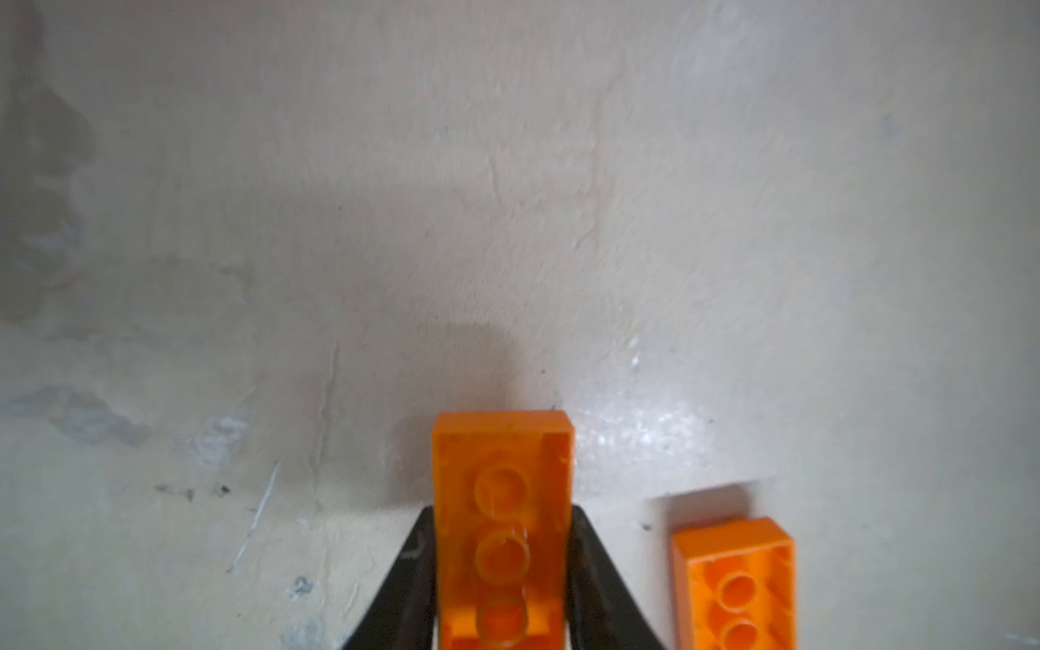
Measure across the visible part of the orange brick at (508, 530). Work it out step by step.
True span ≈ 3.0 cm
Endpoints: (436, 530), (569, 530)
Apparent span = 569 − 436 = 133 px
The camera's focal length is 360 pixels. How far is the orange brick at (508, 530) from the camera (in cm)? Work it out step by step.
Distance = focal length × true span / apparent span = 360 × 3.0 / 133 = 8.1 cm
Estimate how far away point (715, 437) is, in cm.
11.3
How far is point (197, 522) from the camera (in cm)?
11.1
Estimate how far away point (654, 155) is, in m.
0.10
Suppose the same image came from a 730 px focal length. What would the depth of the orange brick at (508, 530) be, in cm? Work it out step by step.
Distance = focal length × true span / apparent span = 730 × 3.0 / 133 = 16.5 cm
